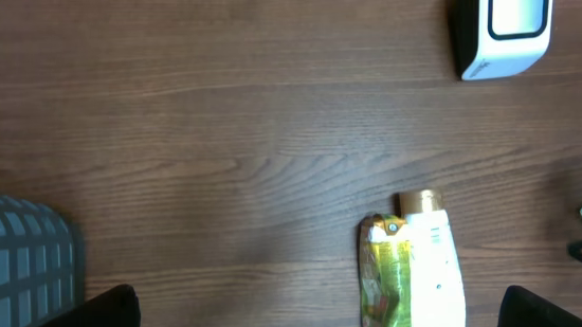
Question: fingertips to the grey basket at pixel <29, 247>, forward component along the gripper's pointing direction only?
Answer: 15.9 cm

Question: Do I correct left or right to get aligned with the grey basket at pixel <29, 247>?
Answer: left

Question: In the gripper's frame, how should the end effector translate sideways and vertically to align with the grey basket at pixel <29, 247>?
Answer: left: 23.6 cm and down: 10.0 cm

